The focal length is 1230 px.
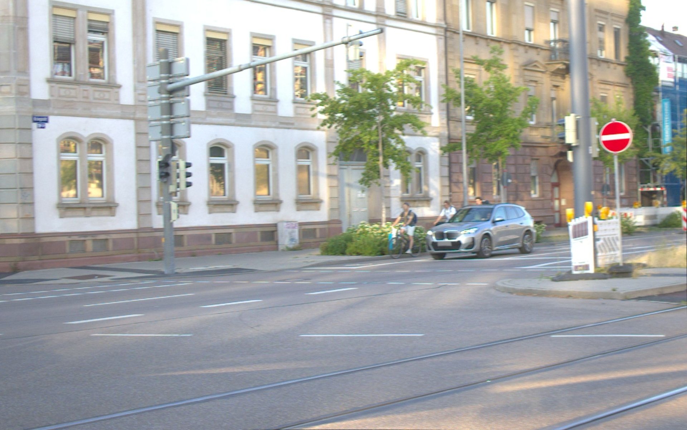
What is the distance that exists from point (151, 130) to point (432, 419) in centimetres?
3109

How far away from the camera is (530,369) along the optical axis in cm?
1094

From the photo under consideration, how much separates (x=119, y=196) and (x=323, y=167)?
10656 millimetres

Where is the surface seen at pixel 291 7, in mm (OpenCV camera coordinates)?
(-1808, -7364, 44756)

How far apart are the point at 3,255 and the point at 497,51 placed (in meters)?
29.1

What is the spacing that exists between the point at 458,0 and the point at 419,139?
7.05 metres

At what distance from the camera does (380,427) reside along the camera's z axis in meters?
8.34

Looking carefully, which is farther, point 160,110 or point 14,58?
point 160,110

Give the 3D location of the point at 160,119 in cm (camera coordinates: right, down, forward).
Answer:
(-576, -289, 3899)

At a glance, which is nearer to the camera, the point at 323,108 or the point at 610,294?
the point at 610,294

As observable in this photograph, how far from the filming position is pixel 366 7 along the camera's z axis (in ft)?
160

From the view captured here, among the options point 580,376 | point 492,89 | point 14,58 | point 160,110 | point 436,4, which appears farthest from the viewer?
point 436,4

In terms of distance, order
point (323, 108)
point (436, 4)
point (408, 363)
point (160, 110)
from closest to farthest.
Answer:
point (408, 363) → point (160, 110) → point (323, 108) → point (436, 4)

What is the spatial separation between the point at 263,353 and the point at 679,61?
61967 mm

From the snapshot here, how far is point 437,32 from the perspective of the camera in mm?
52703

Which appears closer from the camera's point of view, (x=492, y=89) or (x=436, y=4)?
(x=492, y=89)

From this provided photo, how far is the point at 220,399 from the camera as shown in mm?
9916

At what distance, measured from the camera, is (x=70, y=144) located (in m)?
36.2

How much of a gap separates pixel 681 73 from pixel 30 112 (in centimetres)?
4646

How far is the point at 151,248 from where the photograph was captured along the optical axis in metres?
38.5

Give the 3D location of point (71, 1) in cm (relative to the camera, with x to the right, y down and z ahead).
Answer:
(-797, -612, 3619)

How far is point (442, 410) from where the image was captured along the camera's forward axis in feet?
29.5

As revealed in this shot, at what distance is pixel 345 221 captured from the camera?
154 ft
